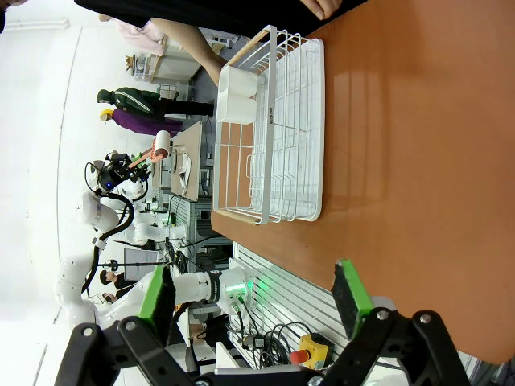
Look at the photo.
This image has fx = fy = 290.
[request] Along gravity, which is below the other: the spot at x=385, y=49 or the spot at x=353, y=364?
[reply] The spot at x=385, y=49.
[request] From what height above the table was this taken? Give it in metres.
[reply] 0.399m.
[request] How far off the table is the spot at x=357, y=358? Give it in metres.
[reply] 0.337m.
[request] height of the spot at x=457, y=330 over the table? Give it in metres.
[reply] 0.000m.
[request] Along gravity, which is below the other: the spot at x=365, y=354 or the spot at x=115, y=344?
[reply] The spot at x=365, y=354.
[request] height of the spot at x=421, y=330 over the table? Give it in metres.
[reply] 0.311m.
